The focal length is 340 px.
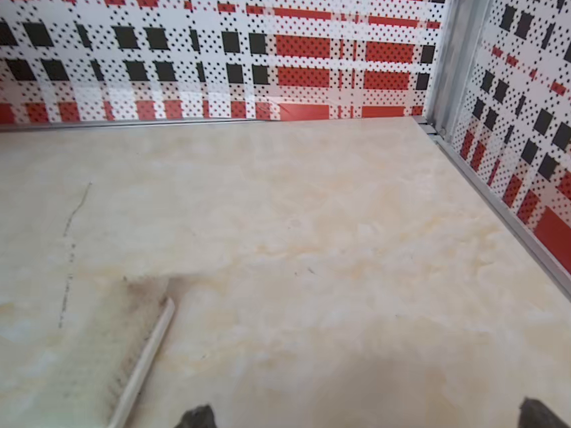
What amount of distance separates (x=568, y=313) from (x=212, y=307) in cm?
26.1

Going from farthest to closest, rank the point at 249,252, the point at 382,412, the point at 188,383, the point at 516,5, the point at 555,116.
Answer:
the point at 516,5 > the point at 555,116 > the point at 249,252 > the point at 188,383 > the point at 382,412

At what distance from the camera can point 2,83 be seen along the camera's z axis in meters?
0.462

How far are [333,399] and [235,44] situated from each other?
0.402 meters

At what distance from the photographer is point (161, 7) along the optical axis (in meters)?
0.428

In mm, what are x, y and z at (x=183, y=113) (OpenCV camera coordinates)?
(-125, -121, 495)

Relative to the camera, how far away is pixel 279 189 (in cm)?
34.3

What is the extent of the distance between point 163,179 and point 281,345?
211mm

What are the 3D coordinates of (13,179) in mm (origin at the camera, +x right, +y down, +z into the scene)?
(-232, -25, 367)

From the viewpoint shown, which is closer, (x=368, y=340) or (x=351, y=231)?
(x=368, y=340)

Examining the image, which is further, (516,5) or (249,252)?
(516,5)

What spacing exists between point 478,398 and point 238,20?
440 mm

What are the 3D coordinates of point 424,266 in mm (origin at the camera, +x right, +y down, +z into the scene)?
(113, 40, 256)

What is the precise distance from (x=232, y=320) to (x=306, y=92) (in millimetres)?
340

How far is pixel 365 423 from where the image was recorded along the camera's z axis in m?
0.174

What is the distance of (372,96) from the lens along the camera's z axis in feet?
1.590

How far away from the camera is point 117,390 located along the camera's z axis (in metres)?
0.205

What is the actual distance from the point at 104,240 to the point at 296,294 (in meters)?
0.157

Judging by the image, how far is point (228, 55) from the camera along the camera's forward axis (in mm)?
459

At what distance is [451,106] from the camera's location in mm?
466

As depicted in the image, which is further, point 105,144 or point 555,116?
point 105,144

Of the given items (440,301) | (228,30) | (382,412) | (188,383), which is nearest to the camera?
(382,412)

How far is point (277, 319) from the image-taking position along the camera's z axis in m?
0.230
